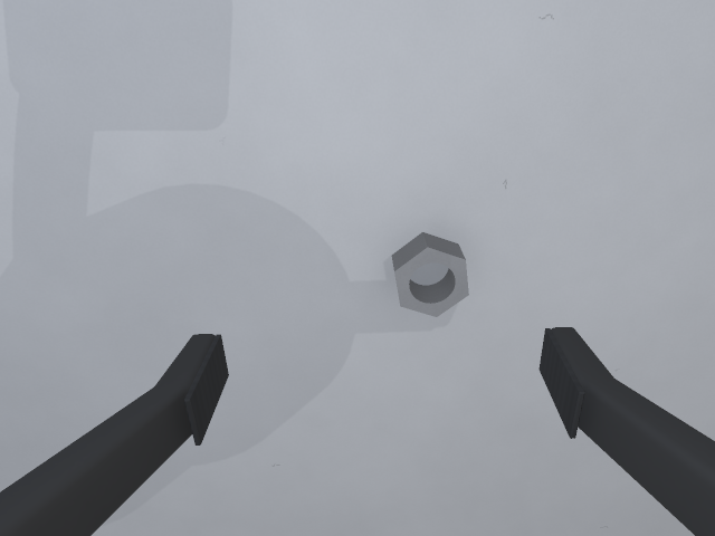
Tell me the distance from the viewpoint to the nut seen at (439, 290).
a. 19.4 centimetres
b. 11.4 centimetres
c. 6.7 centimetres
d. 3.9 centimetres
a.
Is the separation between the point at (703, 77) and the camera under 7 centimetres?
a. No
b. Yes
a.
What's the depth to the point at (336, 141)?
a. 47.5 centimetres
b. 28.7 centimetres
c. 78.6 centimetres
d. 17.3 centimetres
d.
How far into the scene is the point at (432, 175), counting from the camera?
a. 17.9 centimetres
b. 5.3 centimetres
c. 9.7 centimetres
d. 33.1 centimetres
a.
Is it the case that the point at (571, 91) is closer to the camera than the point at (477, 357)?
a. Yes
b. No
a.
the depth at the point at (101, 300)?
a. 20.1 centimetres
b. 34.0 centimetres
a.
